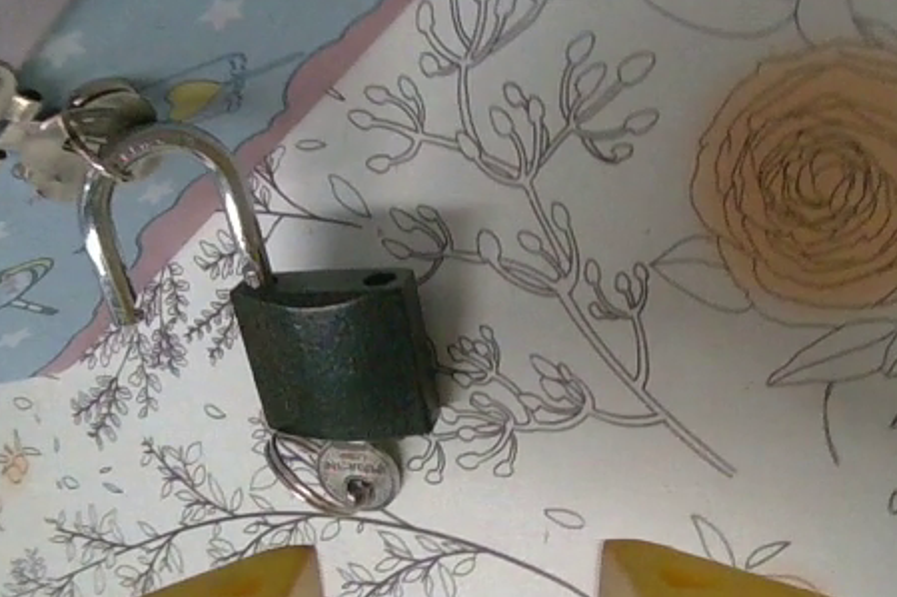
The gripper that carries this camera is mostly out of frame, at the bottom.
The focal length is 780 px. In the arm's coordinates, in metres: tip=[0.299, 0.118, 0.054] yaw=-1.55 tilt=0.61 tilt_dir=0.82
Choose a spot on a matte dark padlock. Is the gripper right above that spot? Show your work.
Matte dark padlock: pixel (336, 336)
Where the gripper would land: (571, 487)
Offset right in the picture ≈ -0.032 m
Offset up in the picture ≈ 0.027 m
Picture right, in the arm's axes = (cos(yaw), sin(yaw)) = (cos(-1.55), sin(-1.55)) = (0.021, -1.000)
Picture up, in the arm's axes = (-sin(yaw), cos(yaw)) = (1.000, 0.021)
Move = offset right * picture right + offset up * picture up = -0.032 * (0.021, -1.000) + 0.027 * (1.000, 0.021) = (0.026, 0.033) m
New position = tip + move = (0.299, 0.118) + (0.026, 0.033) = (0.325, 0.151) m
Distance to move = sqrt(0.026^2 + 0.033^2) = 0.042 m
Lined up (within 0.02 m)? 0.042 >= 0.02, so no
